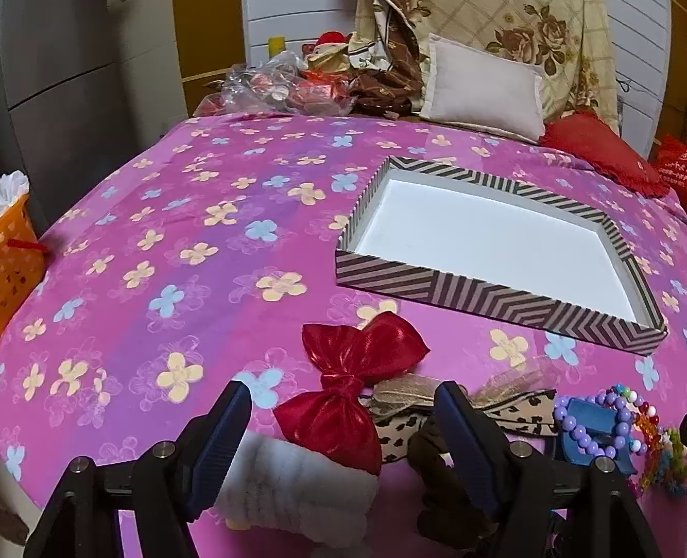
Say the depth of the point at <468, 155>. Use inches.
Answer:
19.6
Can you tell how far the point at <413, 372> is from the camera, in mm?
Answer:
209
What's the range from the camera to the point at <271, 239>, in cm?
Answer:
32.6
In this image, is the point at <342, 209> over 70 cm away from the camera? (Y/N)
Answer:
N
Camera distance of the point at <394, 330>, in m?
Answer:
0.203
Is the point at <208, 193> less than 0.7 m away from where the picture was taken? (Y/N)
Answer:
Y
